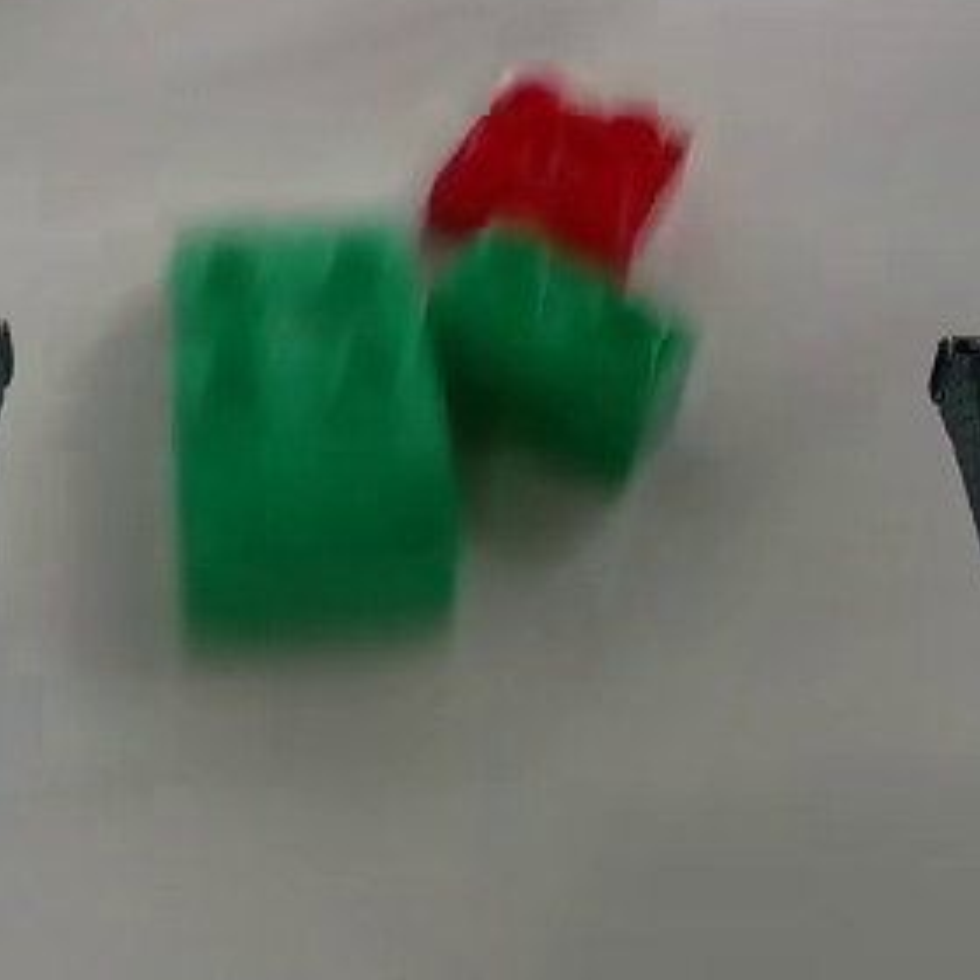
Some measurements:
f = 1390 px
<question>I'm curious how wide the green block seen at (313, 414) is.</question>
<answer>Roughly 1.2 inches</answer>
